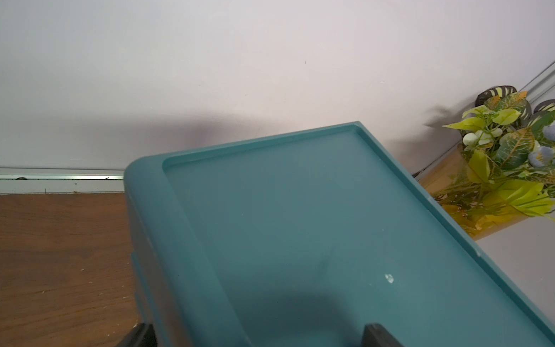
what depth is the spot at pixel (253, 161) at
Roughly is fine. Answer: About 14 cm.
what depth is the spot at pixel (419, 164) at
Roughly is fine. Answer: About 65 cm.
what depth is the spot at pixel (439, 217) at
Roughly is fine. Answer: About 18 cm.
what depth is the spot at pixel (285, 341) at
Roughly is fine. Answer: About 9 cm.
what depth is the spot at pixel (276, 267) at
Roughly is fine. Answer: About 11 cm.
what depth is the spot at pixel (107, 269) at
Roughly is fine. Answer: About 26 cm.
